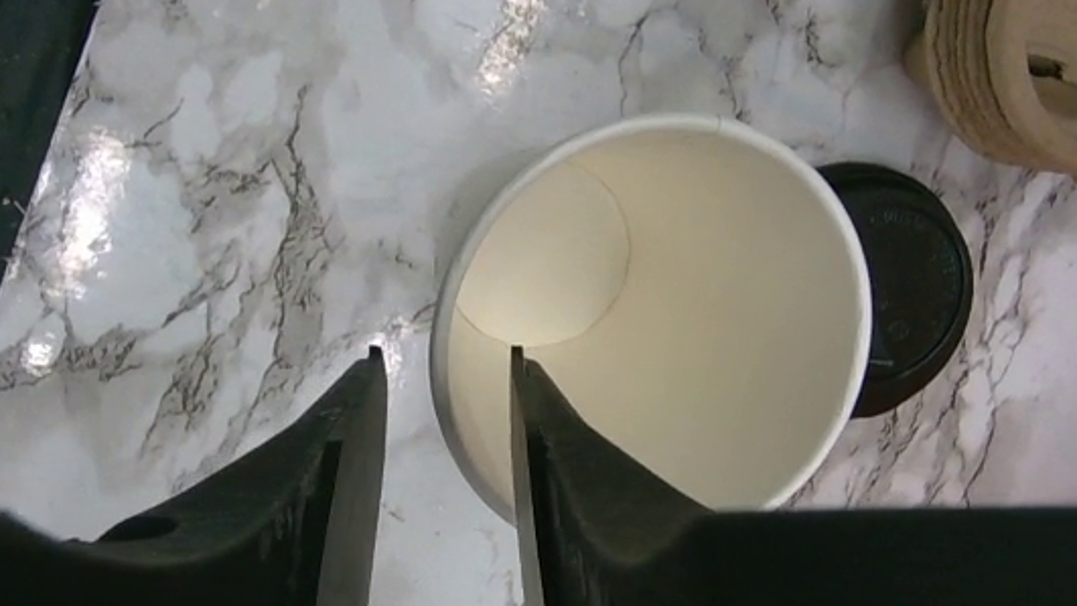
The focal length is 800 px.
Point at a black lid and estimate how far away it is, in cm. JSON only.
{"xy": [915, 252], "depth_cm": 26.3}
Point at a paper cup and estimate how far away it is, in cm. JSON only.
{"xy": [668, 260], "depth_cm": 23.0}
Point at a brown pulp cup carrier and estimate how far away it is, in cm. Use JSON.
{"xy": [1015, 53], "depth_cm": 19.9}
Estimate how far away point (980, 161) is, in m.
0.278
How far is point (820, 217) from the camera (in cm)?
15.5
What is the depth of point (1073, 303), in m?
0.297
